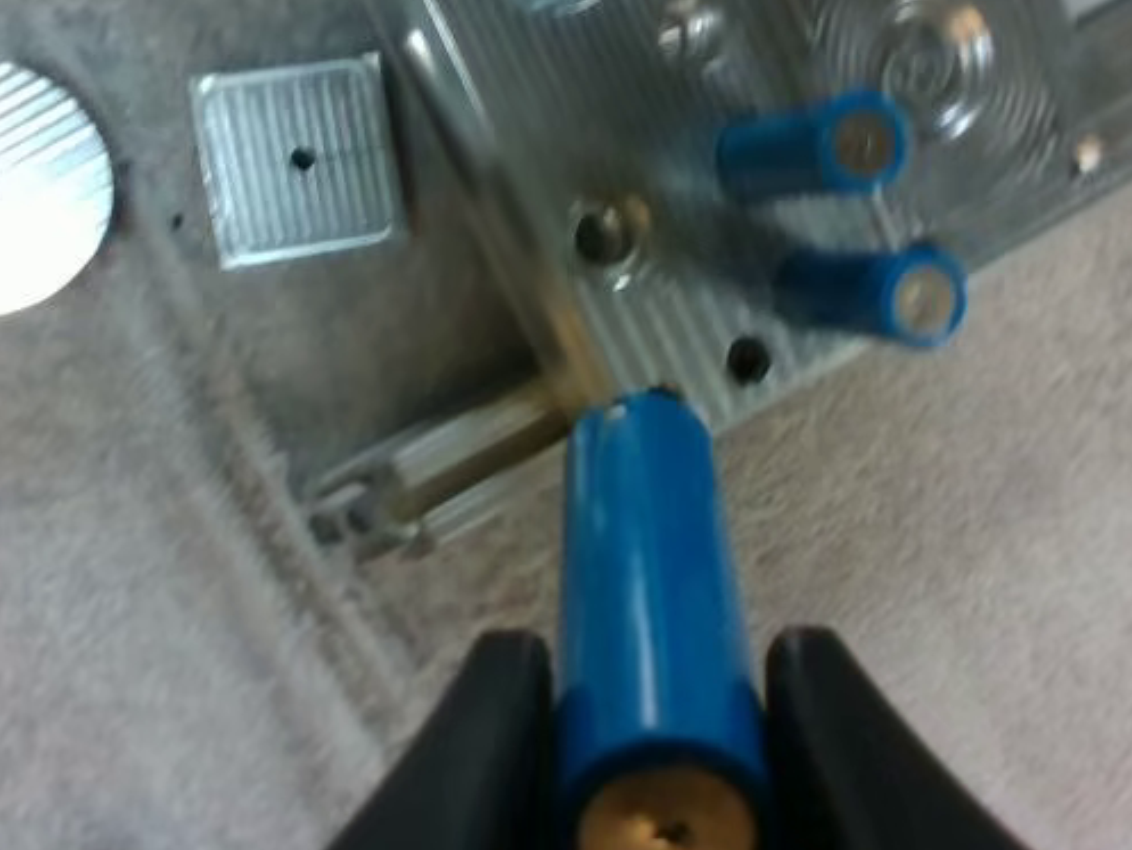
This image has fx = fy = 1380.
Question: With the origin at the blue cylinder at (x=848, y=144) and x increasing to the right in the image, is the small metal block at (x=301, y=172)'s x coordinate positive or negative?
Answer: negative

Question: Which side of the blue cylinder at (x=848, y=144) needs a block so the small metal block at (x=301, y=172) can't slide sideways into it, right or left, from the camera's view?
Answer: left

